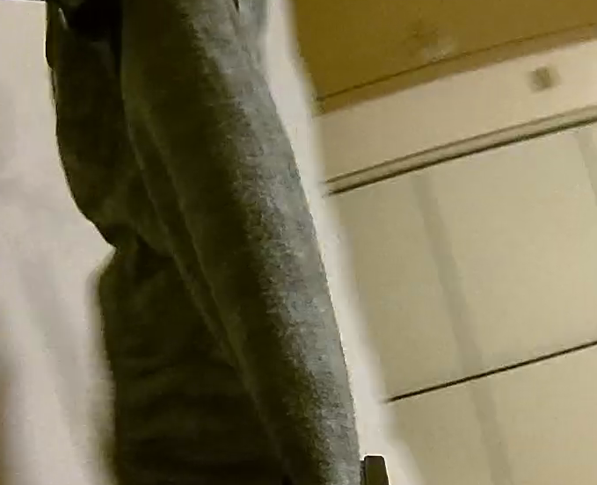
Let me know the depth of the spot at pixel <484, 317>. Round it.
about 1.9m
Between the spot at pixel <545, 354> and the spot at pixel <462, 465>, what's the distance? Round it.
about 0.4m
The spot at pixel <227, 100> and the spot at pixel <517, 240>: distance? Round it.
about 1.9m
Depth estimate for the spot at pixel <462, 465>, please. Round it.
about 1.9m
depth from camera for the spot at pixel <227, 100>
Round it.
about 0.1m
